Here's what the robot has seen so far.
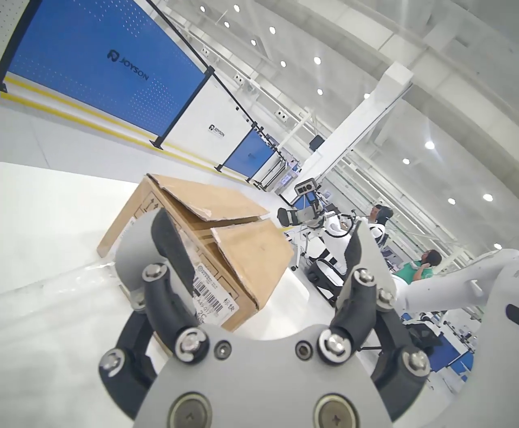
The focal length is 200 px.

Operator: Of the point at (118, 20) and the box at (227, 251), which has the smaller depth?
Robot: the box at (227, 251)
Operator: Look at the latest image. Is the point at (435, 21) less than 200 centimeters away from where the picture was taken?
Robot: no
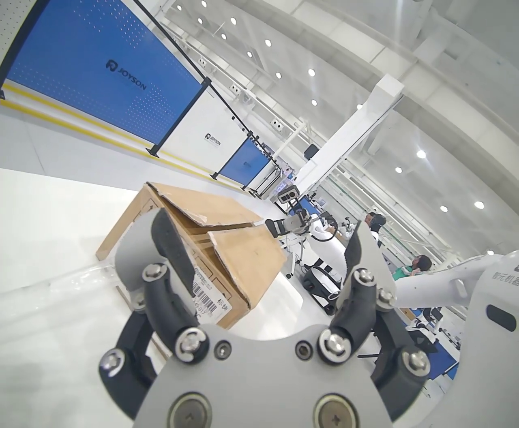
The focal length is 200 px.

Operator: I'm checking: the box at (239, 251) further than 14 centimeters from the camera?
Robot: yes
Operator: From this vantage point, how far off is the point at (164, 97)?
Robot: about 204.9 centimeters
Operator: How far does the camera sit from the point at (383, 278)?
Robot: about 8.8 centimeters
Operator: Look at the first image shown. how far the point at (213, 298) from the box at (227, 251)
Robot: about 6.2 centimeters
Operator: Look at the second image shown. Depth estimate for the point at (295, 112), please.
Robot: about 630.1 centimeters
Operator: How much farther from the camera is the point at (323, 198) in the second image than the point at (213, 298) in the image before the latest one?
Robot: 667.6 centimeters
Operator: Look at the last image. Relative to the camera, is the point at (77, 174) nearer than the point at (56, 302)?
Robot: no
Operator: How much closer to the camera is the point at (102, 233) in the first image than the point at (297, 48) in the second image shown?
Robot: 476.8 centimeters
